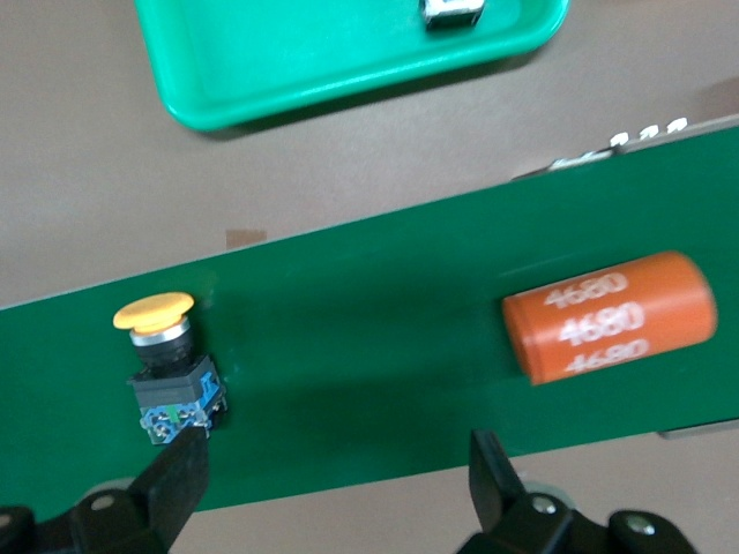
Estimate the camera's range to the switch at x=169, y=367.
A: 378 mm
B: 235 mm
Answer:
B
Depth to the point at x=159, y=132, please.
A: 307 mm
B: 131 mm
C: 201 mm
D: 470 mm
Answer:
A
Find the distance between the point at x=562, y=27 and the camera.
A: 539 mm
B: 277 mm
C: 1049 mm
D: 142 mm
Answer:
B
